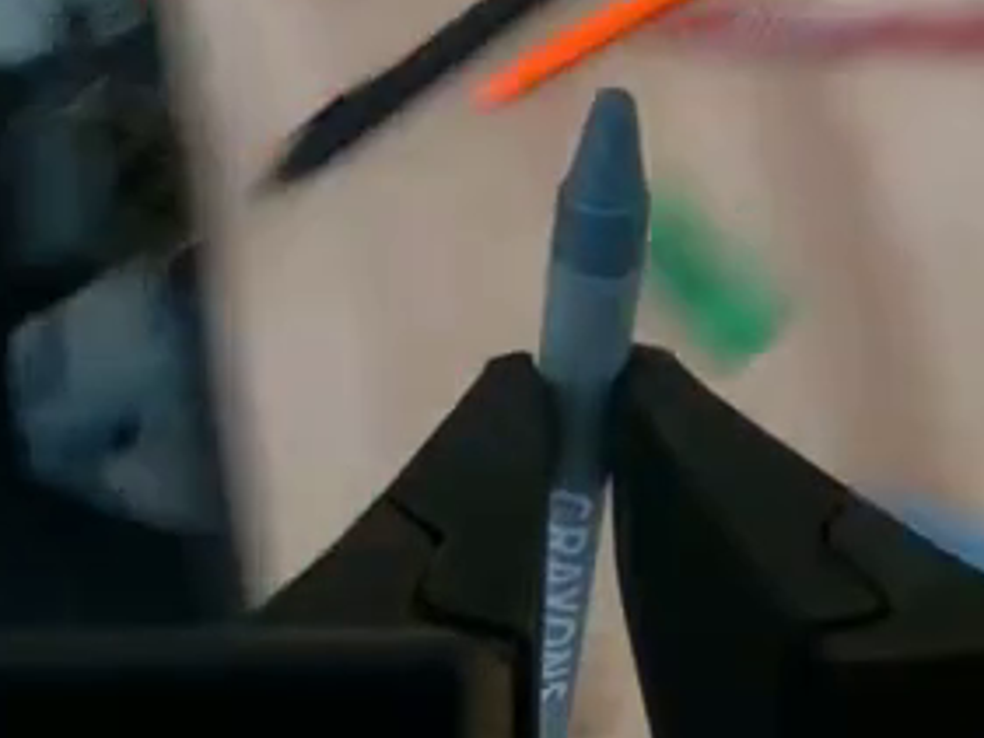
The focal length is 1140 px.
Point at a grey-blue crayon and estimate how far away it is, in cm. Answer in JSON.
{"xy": [600, 236], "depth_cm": 9.4}
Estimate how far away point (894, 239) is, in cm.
26.1
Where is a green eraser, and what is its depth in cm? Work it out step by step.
Pixel: (709, 281)
Edges: (668, 310), (736, 249)
Apparent size = √((736 − 668)² + (310 − 249)²) = 91 px
True size ≈ 2.2 cm
Depth = focal length × true size / apparent size = 1140 × 2.2 / 91 = 27.6 cm
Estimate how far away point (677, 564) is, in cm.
7.8
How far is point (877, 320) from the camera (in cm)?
26.1
